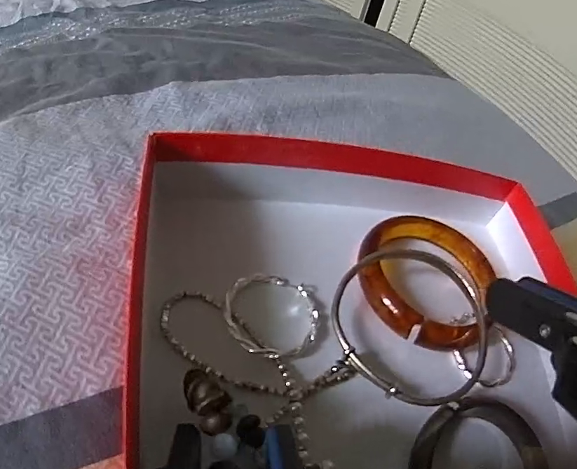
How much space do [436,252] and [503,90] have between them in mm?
1014

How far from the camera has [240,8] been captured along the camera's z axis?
472 mm

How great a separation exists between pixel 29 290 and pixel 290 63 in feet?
0.919

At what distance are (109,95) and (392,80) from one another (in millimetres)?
253

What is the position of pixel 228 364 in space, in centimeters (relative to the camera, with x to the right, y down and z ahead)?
(-2.2, 4.8, 15.2)

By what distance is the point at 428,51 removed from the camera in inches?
46.31

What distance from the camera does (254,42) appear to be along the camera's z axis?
37.5 cm

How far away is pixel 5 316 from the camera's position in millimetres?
138

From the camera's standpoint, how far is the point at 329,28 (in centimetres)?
46.7

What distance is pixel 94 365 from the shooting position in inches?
5.40

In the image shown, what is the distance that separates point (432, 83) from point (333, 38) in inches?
4.50

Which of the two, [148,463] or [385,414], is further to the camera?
[385,414]

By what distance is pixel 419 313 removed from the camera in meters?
0.193

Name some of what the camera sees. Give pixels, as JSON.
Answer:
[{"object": "twisted silver hoop", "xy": [240, 312]}, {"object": "beaded bracelet", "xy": [216, 406]}, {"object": "thin silver bangle", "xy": [342, 301]}, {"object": "amber bangle", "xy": [388, 301]}]

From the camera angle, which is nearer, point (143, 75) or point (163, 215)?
point (163, 215)

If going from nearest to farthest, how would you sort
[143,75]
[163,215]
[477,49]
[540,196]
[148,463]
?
[148,463] < [163,215] < [143,75] < [540,196] < [477,49]

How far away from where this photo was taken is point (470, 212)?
243 mm

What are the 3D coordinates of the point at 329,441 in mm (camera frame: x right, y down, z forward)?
(16, 73, 142)
